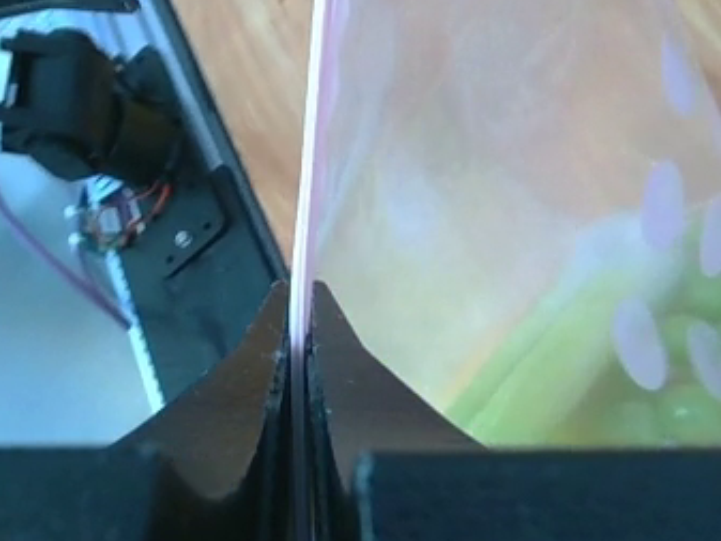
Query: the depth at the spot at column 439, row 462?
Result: That's 0.035m.
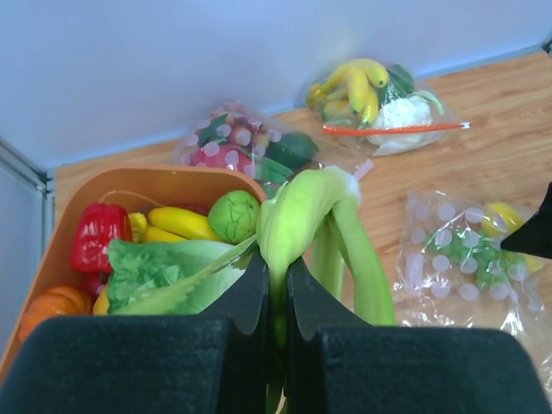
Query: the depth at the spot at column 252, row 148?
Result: That's 0.564m.
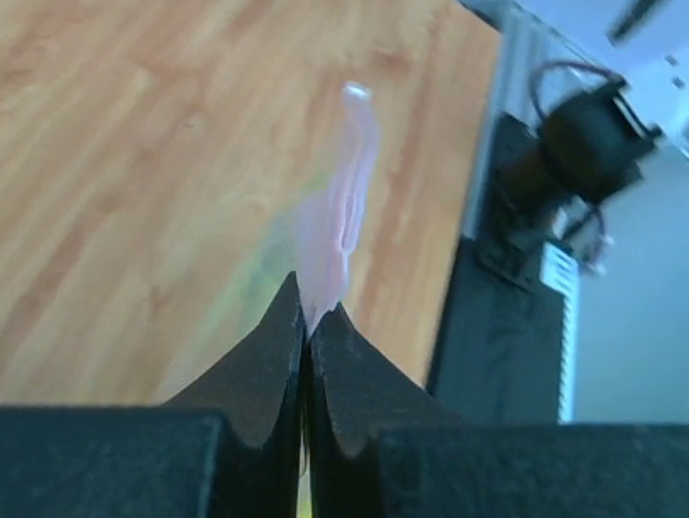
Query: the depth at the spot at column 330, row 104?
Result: That's 0.575m.
